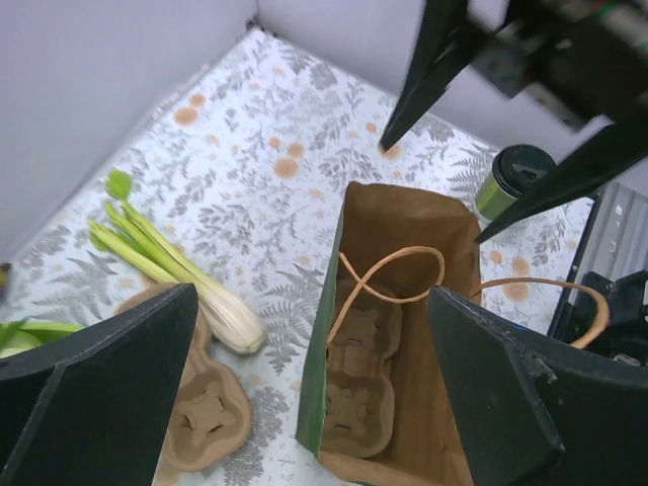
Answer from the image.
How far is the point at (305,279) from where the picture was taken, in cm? 58.0 centimetres.
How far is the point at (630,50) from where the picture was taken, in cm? 15.6 centimetres.
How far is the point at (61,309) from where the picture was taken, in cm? 53.8 centimetres.
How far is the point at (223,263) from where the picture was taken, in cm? 58.0 centimetres.
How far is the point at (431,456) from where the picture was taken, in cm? 34.1 centimetres.
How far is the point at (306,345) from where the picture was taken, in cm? 54.1 centimetres.
